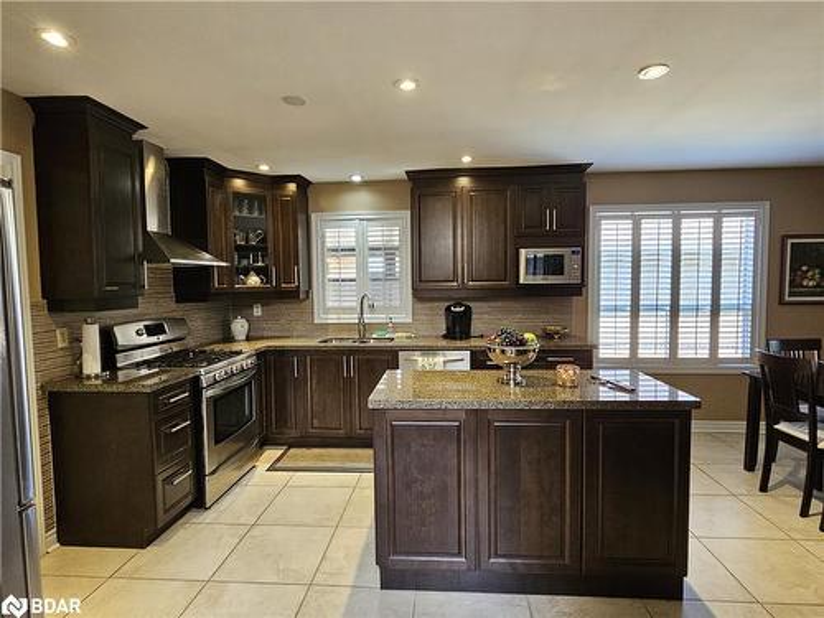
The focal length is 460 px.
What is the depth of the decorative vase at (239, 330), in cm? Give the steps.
Edges: (239, 315), (239, 341)
Real span ≈ 26.1 cm
Span in the image = 341 − 315 = 26 px
Depth = focal length × real span / span in the image = 460 × 26.1 / 26 = 461.8 cm
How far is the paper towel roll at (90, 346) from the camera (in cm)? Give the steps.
Edges: (92, 322), (91, 377)
Real span ≈ 33.9 cm
Span in the image = √((92 − 91)² + (377 − 322)²) = 55 px
Depth = focal length × real span / span in the image = 460 × 33.9 / 55 = 283.5 cm
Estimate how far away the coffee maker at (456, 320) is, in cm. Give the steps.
Edges: (457, 301), (457, 340)
Real span ≈ 37.8 cm
Span in the image = 340 − 301 = 39 px
Depth = focal length × real span / span in the image = 460 × 37.8 / 39 = 445.8 cm
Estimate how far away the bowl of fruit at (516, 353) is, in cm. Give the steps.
Edges: (513, 328), (513, 386)
Real span ≈ 30.8 cm
Span in the image = 386 − 328 = 58 px
Depth = focal length × real span / span in the image = 460 × 30.8 / 58 = 244.3 cm
